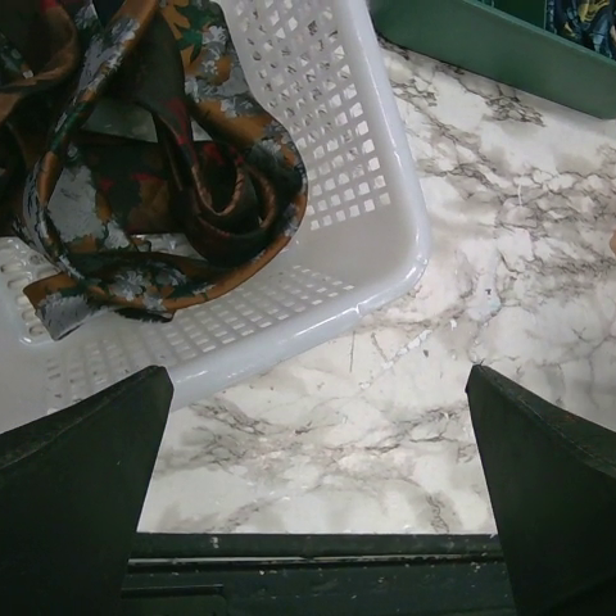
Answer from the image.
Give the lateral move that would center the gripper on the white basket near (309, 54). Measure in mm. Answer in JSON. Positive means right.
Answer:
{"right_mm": -11}
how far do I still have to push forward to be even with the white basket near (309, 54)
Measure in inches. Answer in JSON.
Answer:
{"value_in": 8.7}
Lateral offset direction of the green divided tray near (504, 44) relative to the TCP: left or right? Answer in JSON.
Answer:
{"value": "right"}
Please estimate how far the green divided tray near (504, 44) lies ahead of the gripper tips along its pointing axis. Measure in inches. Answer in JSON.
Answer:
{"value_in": 12.3}
